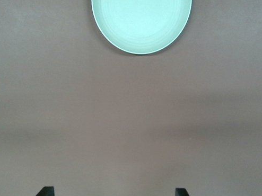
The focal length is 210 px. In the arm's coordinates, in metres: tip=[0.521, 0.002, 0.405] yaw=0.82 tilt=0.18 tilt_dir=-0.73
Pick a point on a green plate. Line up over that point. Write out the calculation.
Green plate: pixel (141, 19)
Spot straight below the gripper: (123, 96)
Offset right in the image ≈ 0.045 m
Offset up in the image ≈ 0.185 m
Image right, in the arm's axes = (cos(yaw), sin(yaw)) = (cos(0.82), sin(0.82)) = (0.682, 0.731)
Image up, in the arm's axes = (-sin(yaw), cos(yaw)) = (-0.731, 0.682)
Move = offset right · image right + offset up · image up = 0.045 · (0.682, 0.731) + 0.185 · (-0.731, 0.682) = (-0.105, 0.159) m
Goal = tip + move = (0.521, 0.002) + (-0.105, 0.159) = (0.416, 0.161) m
Length of the move = √((-0.105)² + 0.159²) = 0.191 m
Lined up to begin with (within 0.02 m)? 0.191 ≥ 0.02, so no
